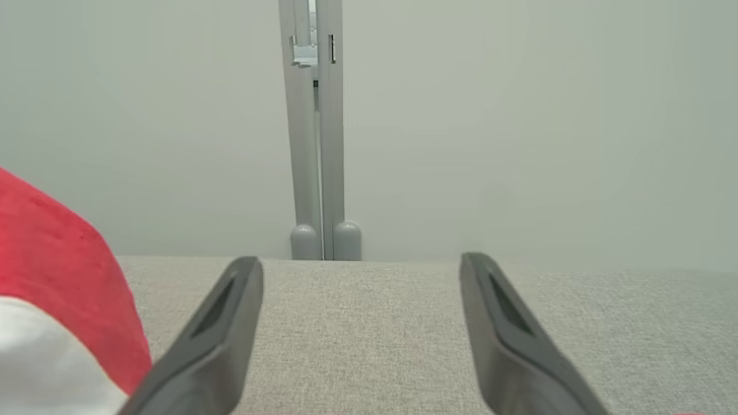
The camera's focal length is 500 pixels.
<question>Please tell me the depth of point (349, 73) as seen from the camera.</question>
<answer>The depth is 63.0 cm.</answer>
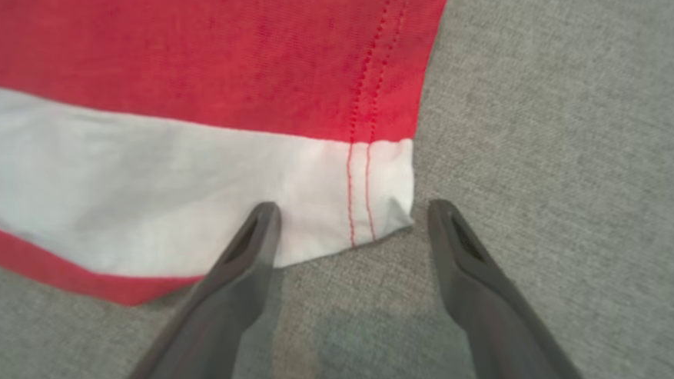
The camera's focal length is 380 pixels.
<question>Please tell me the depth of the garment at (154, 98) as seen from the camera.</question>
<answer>The depth is 11.2 cm.</answer>
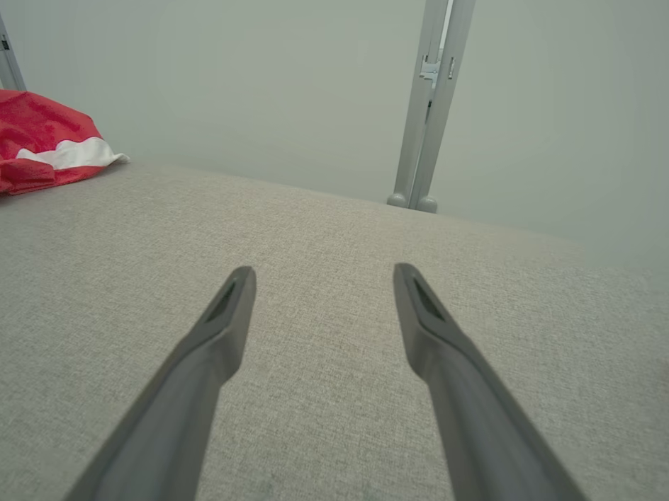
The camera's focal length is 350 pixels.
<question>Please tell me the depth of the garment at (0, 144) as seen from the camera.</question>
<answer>The depth is 37.6 cm.</answer>
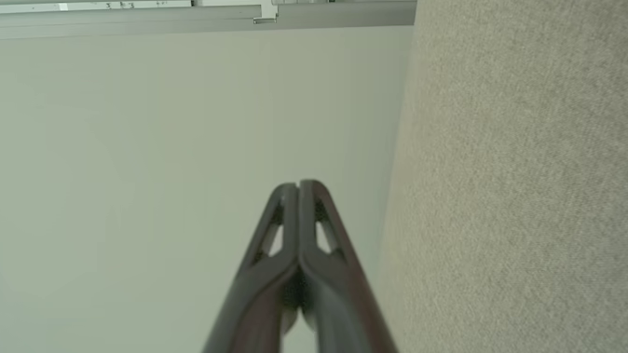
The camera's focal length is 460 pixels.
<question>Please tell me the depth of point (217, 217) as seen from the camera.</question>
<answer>The depth is 85.2 cm.</answer>
